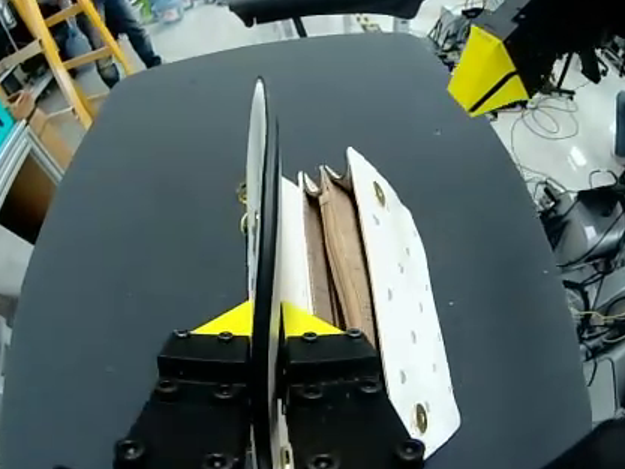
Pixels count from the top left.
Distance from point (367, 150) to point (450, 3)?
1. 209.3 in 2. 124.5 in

2

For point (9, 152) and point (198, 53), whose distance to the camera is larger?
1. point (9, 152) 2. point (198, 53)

2

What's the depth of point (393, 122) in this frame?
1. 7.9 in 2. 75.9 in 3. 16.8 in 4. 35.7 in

3

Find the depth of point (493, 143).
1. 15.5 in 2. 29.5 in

1

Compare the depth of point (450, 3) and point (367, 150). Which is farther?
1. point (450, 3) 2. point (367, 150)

1

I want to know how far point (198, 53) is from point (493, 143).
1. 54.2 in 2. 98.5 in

2

